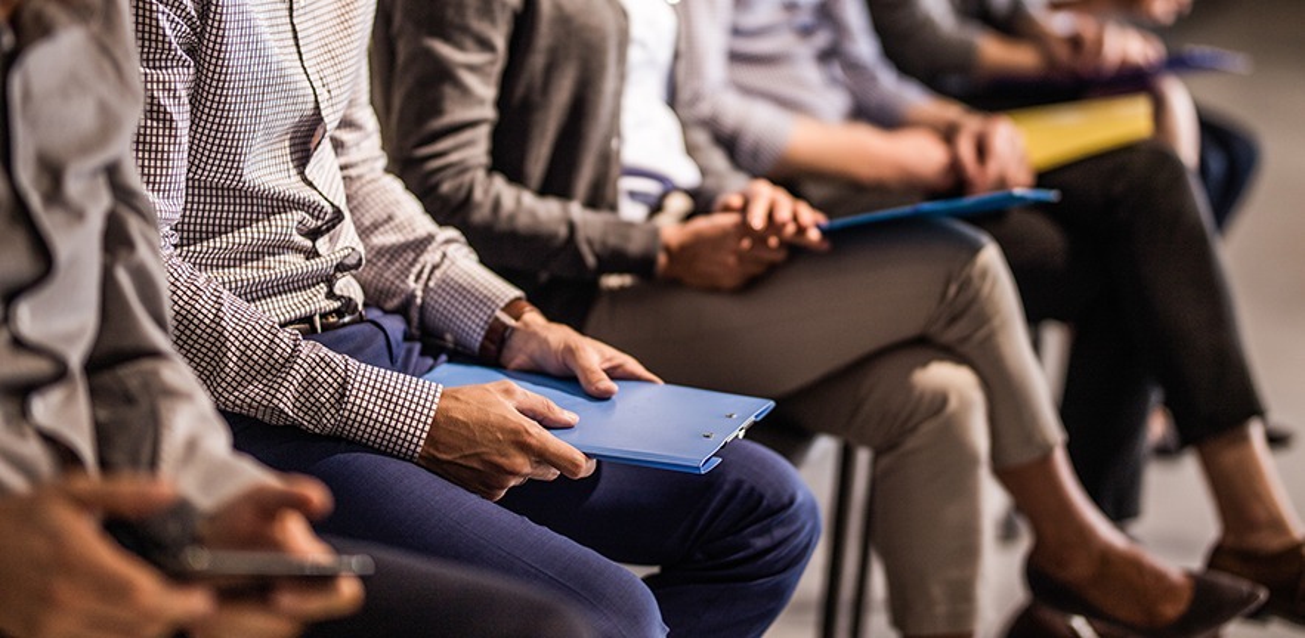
| sensor-to-blue clipboard at (634, 417) distance | 1.6m |
